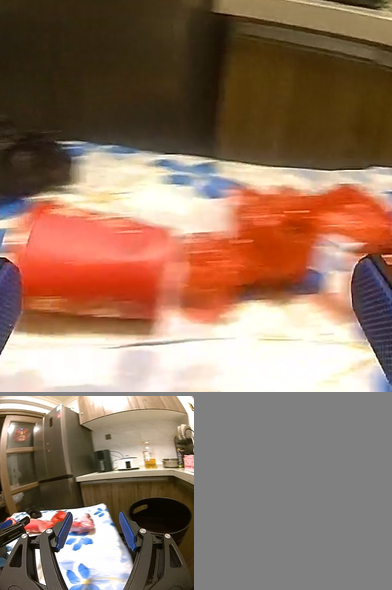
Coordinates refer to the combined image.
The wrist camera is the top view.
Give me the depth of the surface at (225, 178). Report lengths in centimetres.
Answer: Relative to the camera, the surface at (225, 178) sits at a depth of 44.7 centimetres.
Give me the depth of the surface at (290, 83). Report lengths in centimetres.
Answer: The depth of the surface at (290, 83) is 85.6 centimetres.
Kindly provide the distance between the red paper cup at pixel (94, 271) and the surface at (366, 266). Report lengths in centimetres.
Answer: Taking depth into account, the red paper cup at pixel (94, 271) and the surface at (366, 266) are 14.9 centimetres apart.
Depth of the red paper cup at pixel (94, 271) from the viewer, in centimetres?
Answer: Measured from the camera, the red paper cup at pixel (94, 271) is 22.1 centimetres away.
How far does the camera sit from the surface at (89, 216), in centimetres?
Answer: Measured from the camera, the surface at (89, 216) is 24.8 centimetres away.
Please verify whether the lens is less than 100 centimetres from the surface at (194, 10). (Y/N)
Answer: Y
